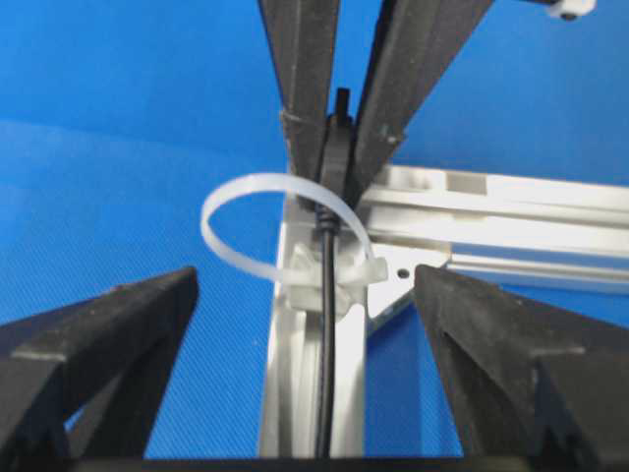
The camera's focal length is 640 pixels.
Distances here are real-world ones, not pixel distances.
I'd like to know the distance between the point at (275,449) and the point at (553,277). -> 4.6 in.
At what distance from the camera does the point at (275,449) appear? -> 6.8 in.
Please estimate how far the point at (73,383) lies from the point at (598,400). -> 2.8 in.
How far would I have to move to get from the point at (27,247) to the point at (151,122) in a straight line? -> 2.7 in.
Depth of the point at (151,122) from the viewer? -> 10.2 in.
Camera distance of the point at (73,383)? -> 3.6 in.
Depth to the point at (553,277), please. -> 8.8 in.
